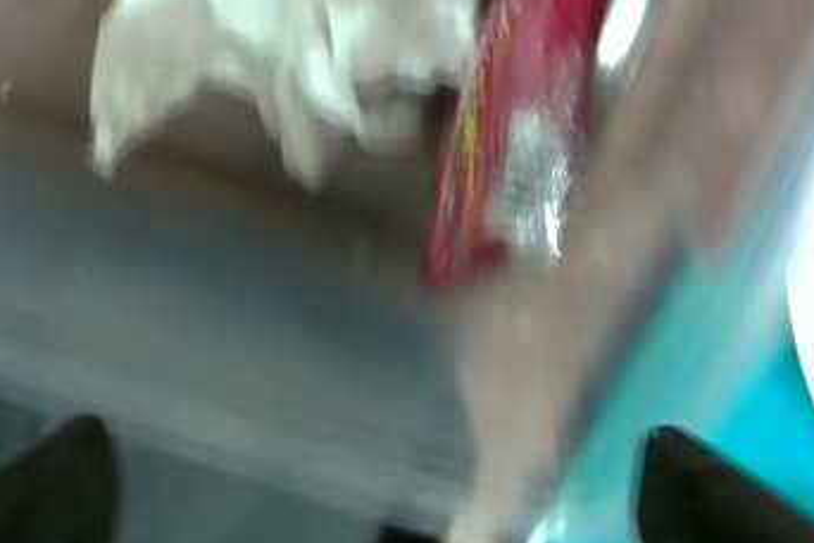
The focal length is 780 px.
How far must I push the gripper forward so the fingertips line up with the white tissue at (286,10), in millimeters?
100
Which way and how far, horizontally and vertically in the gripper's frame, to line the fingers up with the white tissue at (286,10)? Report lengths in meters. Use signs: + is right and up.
(-0.020, 0.031)
